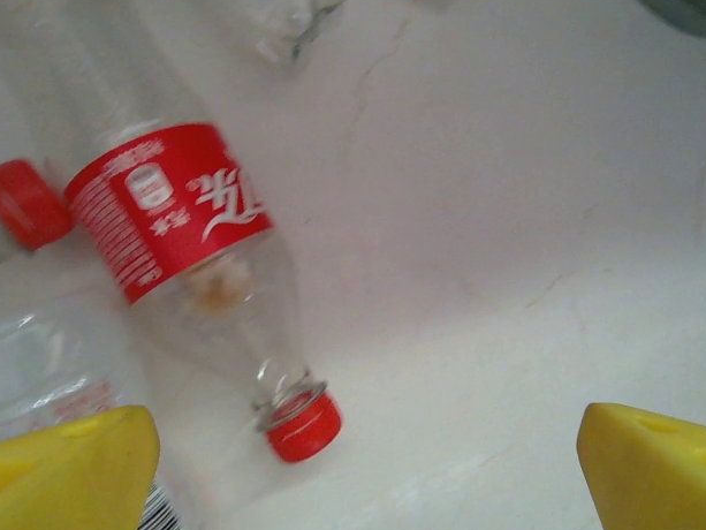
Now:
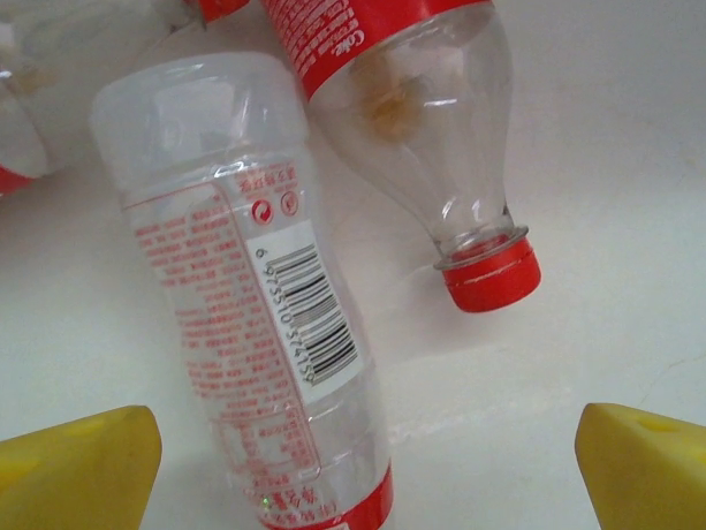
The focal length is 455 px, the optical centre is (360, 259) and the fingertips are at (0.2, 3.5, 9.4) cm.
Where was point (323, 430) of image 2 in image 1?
out of view
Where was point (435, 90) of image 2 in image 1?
[233, 294]
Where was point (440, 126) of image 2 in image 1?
[243, 316]
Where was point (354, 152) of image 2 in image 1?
[176, 344]
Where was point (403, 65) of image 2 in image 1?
[201, 283]
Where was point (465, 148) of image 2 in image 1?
[267, 328]
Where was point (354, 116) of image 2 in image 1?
[169, 319]
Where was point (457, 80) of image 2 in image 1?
[249, 284]
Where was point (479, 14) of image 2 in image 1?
[258, 237]
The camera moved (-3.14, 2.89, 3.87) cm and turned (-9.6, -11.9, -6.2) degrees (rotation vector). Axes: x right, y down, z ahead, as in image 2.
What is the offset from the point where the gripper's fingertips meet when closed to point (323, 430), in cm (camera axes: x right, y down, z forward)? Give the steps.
In image 1: out of view, so can't triangulate
Depth ≈ 12.1 cm
Right of the camera = (x - centre x) * depth / focal length = (323 - 360) * 12.1 / 455 = -1.0 cm
Down from the camera = (y - centre y) * depth / focal length = (430 - 259) * 12.1 / 455 = 4.5 cm
Offset = (right, down, depth) - fingertips = (-1.0, 4.5, 12.1) - (0.2, 3.5, 9.4) = (-1.2, 1.0, 2.7) cm
If I closed now, would that point be between the fingertips? no
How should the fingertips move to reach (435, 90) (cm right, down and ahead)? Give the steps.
In image 1: (233, 294)
Lens distortion: small
With the camera's turn undone = (233, 294) rotated by (9.6, 11.9, 6.2) degrees = (332, 209)
Disparity in y = 209 - 90 = 119 px
Pixels from centre = 209 - 259 = -50 px
Depth = (focal length * move down - pixels from centre * move ahead) / disparity = (455 * 2.89 - (-50) * 3.87) / 119 = (1314.95 - (-193.5)) / 119 = 1508.45 / 119 = 12.7 cm
Right of the camera = (x - centre x) * depth / focal length = (435 - 360) * 12.7 / 455 = 2.1 cm
Down from the camera = (y - centre y) * depth / focal length = (90 - 259) * 12.7 / 455 = -4.7 cm
Offset = (right, down, depth) - fingertips = (2.1, -4.7, 12.7) - (0.2, 3.5, 9.4) = (1.9, -8.2, 3.3) cm
If I closed now, would that point be between the fingertips? no
